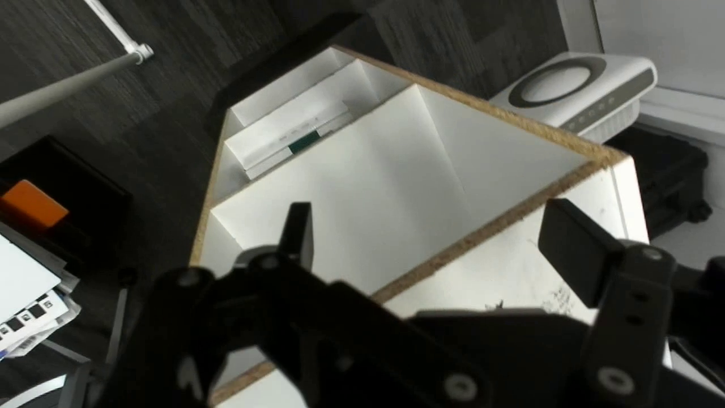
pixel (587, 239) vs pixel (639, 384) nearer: pixel (639, 384)
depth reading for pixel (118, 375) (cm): 7.5
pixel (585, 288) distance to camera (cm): 13.3
